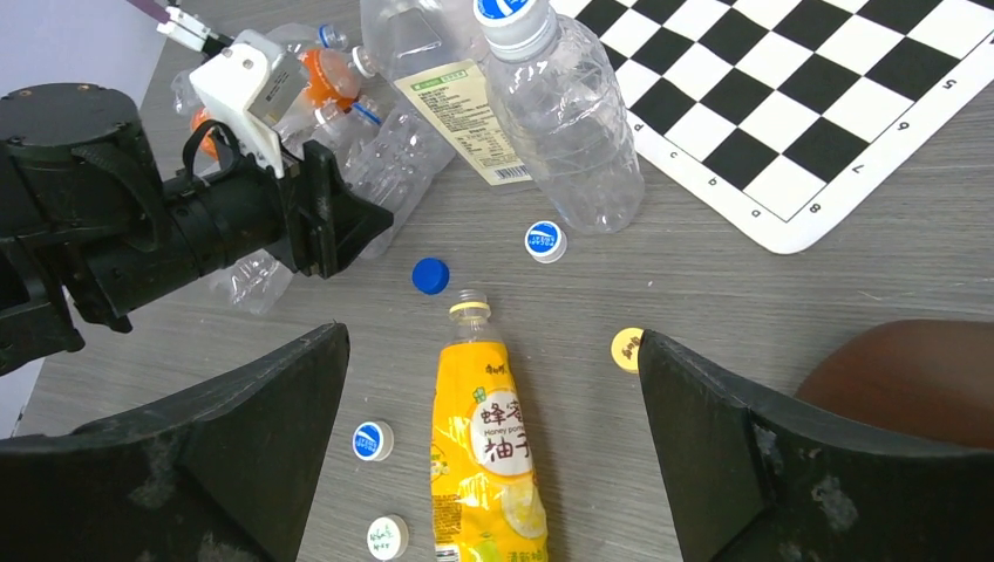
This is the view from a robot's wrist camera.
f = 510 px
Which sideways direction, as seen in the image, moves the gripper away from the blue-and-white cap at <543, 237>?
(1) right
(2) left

2

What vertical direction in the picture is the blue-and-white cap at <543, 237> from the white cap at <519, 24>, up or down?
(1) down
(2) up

1

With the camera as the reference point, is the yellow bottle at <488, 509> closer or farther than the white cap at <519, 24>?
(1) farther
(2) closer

1

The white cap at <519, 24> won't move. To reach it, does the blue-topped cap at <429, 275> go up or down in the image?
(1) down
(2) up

2

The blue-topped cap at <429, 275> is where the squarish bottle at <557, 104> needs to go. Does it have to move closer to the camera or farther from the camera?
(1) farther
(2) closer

1

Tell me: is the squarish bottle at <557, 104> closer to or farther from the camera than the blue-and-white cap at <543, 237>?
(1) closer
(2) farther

1

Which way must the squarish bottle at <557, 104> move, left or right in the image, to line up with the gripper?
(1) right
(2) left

2

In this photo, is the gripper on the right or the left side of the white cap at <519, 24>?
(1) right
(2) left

2

